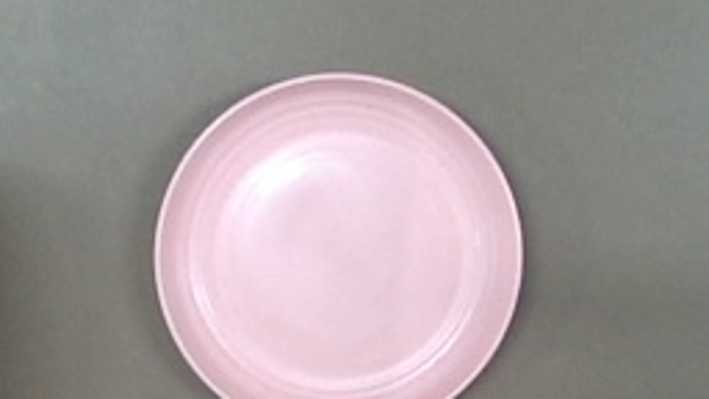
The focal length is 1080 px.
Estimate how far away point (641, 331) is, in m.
0.606
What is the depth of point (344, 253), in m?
0.604
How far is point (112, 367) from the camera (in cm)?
62.6
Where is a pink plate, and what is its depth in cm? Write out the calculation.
Location: (336, 231)
Edges: (156, 256), (522, 256)
Span in the image = 522 - 156 = 366 px
Real span: about 20.0 cm
Distance = focal length * real span / span in the image = 1080 * 20.0 / 366 = 59.0 cm
